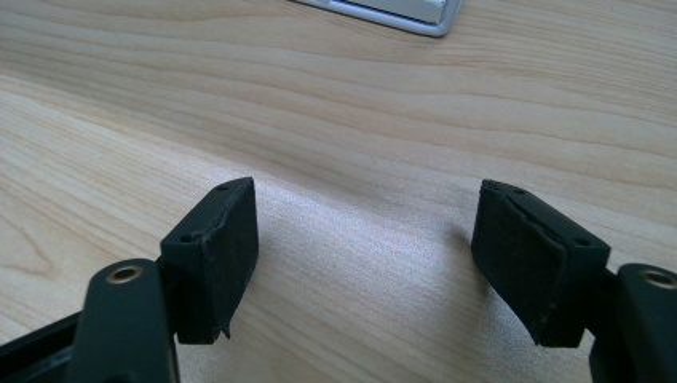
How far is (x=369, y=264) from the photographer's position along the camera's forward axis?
104 millimetres

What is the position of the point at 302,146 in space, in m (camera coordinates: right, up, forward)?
(-0.013, 0.016, 0.124)

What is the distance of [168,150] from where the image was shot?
0.403 feet

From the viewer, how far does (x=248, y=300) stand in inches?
3.88

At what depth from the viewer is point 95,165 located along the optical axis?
120mm

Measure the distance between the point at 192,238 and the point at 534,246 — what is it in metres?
0.067

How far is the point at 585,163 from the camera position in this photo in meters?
0.122

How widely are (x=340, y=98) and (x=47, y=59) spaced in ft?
0.410

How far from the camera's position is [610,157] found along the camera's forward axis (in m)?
0.123

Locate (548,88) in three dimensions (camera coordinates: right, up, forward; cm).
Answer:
(8.5, 4.1, 13.9)

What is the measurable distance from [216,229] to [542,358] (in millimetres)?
90

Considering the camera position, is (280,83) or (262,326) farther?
(280,83)

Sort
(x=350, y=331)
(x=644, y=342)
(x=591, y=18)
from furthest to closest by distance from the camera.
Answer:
1. (x=591, y=18)
2. (x=350, y=331)
3. (x=644, y=342)

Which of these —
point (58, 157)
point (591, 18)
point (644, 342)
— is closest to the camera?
point (644, 342)

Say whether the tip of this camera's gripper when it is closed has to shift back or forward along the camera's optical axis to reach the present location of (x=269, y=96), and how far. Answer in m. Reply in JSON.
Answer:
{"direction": "forward", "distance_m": 0.023}

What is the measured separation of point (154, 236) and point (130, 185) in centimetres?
2.2

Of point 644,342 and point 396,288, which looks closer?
point 644,342

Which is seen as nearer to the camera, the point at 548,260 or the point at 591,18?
the point at 548,260

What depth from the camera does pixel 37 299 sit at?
0.098 m

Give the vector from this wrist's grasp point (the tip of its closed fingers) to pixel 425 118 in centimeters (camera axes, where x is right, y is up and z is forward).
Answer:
(2.4, 3.4, 1.8)

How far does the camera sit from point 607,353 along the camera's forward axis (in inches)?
2.39

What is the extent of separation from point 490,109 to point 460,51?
0.033m

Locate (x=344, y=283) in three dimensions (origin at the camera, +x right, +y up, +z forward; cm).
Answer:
(0.2, -2.7, 10.1)

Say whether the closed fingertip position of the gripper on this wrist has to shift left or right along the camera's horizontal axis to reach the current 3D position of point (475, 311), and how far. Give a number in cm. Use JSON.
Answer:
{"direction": "right", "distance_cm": 3.0}

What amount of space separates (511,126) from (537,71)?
1.35 inches

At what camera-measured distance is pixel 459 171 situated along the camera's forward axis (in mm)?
120

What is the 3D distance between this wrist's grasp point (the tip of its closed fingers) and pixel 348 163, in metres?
0.019
